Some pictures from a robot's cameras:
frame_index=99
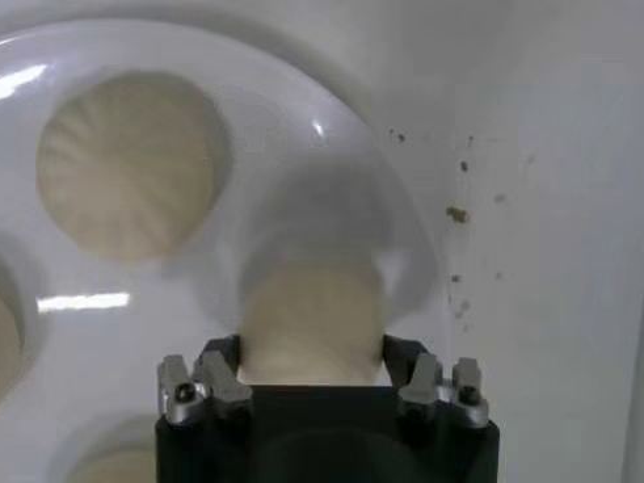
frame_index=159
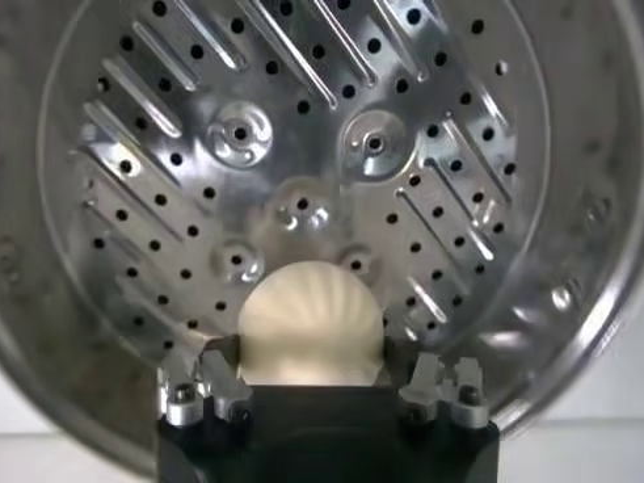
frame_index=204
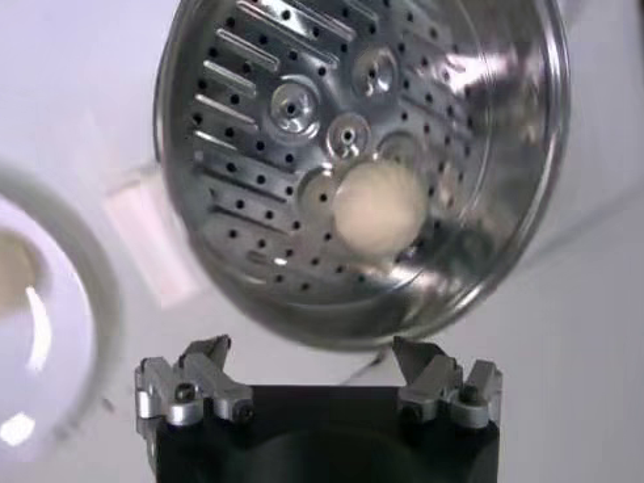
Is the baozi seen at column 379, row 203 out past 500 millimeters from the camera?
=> No
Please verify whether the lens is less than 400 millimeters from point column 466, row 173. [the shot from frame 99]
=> Yes
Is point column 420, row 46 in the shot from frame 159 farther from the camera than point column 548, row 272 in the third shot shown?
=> No
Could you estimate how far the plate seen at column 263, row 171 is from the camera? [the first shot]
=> 233 millimeters
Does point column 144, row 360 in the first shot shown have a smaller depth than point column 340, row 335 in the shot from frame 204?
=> Yes
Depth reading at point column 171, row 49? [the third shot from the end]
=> 212 millimeters
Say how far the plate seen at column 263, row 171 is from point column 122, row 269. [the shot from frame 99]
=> 92 millimeters
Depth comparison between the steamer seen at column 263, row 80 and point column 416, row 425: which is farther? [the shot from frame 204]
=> The steamer seen at column 263, row 80
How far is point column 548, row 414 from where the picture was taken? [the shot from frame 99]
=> 299 millimeters
